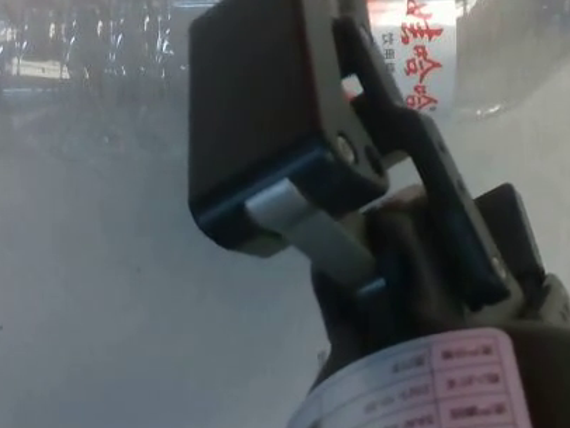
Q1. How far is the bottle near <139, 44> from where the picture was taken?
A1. 24.7 centimeters

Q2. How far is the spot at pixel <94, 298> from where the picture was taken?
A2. 38.8 centimeters

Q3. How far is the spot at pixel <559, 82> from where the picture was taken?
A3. 32.8 centimeters

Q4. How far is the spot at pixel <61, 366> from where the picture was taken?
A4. 41.5 centimeters

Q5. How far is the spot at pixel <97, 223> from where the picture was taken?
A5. 36.1 centimeters

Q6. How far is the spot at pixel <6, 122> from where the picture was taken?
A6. 25.8 centimeters

